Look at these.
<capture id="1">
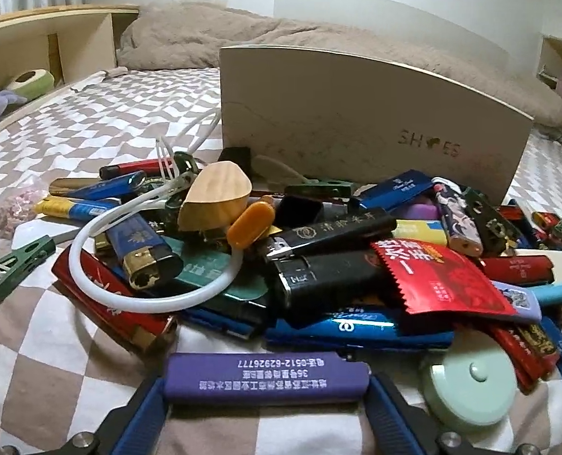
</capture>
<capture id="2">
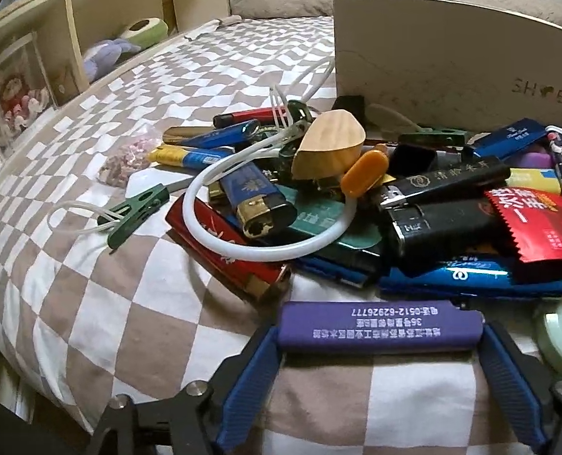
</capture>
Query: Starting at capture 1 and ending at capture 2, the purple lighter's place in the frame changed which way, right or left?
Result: Right.
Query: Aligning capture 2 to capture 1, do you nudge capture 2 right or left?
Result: Left.
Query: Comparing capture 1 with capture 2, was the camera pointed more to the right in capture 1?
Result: Yes.
